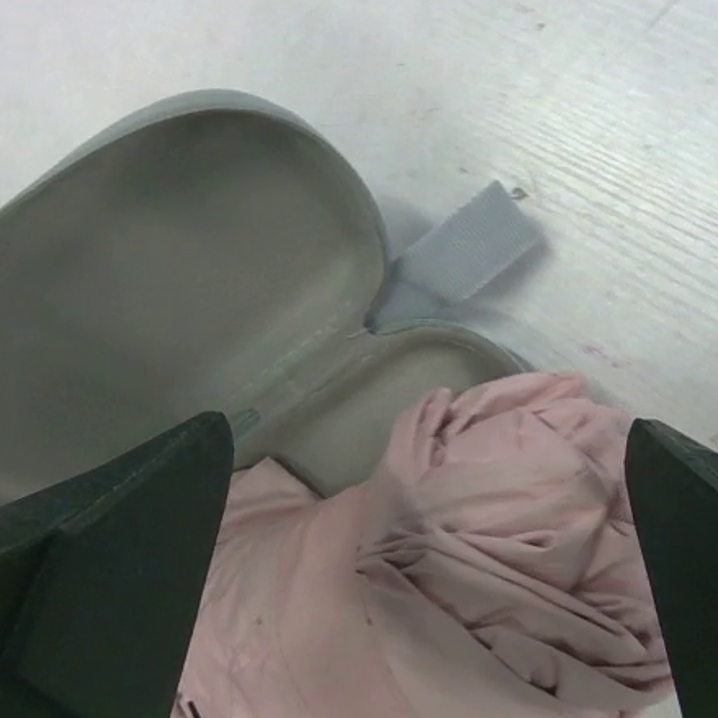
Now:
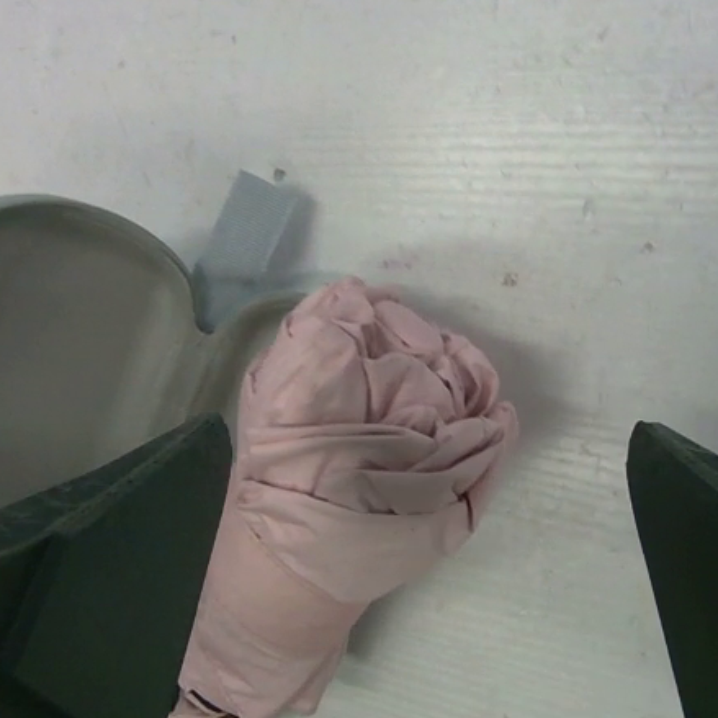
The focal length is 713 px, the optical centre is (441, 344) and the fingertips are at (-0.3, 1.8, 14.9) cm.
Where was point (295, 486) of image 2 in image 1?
[452, 608]
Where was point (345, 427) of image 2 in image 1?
[549, 590]
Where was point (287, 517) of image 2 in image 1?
[421, 631]
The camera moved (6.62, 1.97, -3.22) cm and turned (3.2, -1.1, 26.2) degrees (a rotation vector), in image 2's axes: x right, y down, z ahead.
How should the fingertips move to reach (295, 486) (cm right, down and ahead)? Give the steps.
Match in image 1: (452, 608)
Lens distortion: small
With the camera's turn undone = (452, 608) rotated by (-3.2, 1.1, -26.2) degrees = (593, 617)
Disparity in x = 593 − 295 = 298 px
Pixels from centre = 593 − 441 = 152 px
Depth = (focal length × move right − pixels from centre × move ahead) ÷ disparity = (713 × 6.62 − 152 × (-3.22)) ÷ 298 = (4720.06 − (-489.44)) ÷ 298 = 5209.5 ÷ 298 = 17.5 cm
Right of the camera = (x − centre x) × depth ÷ focal length = (295 − 441) × 17.5 ÷ 713 = -3.6 cm
Down from the camera = (y − centre y) × depth ÷ focal length = (486 − 344) × 17.5 ÷ 713 = 3.5 cm
From the fingertips = (right, down, depth) − fingertips = (-3.6, 3.5, 17.5) − (-0.3, 1.8, 14.9) = (-3.3, 1.7, 2.6) cm
Between the fingers? no
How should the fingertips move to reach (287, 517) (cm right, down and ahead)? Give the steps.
Match in image 1: (421, 631)
Lens distortion: small
With the camera's turn undone = (421, 631) rotated by (-3.2, 1.1, -26.2) degrees = (575, 653)
Disparity in x = 575 − 287 = 288 px
Pixels from centre = 575 − 441 = 134 px
Depth = (focal length × move right − pixels from centre × move ahead) ÷ disparity = (713 × 6.62 − 134 × (-3.22)) ÷ 288 = (4720.06 − (-431.48)) ÷ 288 = 5151.54 ÷ 288 = 17.9 cm
Right of the camera = (x − centre x) × depth ÷ focal length = (287 − 441) × 17.9 ÷ 713 = -3.9 cm
Down from the camera = (y − centre y) × depth ÷ focal length = (517 − 344) × 17.9 ÷ 713 = 4.3 cm
From the fingertips = (right, down, depth) − fingertips = (-3.9, 4.3, 17.9) − (-0.3, 1.8, 14.9) = (-3.6, 2.5, 3.0) cm
Between the fingers? no
